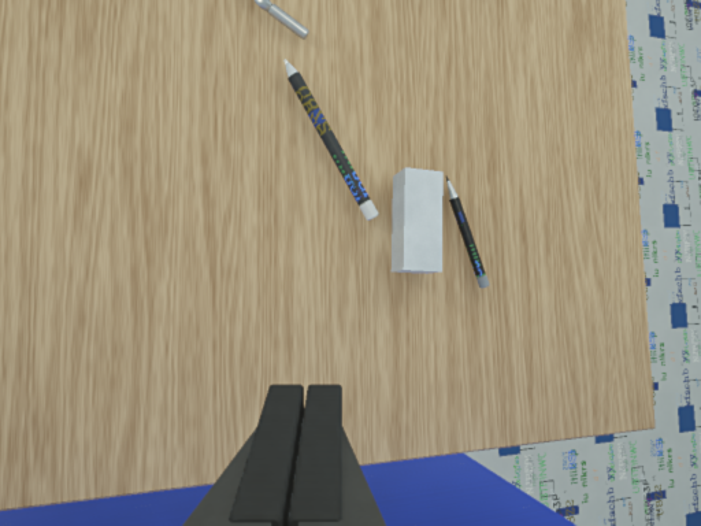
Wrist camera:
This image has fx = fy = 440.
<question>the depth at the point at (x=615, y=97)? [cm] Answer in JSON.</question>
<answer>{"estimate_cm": 44.5}</answer>
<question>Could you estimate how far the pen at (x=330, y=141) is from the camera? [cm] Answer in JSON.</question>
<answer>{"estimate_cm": 34.9}</answer>
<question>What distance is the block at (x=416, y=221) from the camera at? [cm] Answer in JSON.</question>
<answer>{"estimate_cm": 34.7}</answer>
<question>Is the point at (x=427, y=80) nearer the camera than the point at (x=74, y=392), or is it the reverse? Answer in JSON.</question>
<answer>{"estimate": "point at (x=74, y=392)"}</answer>
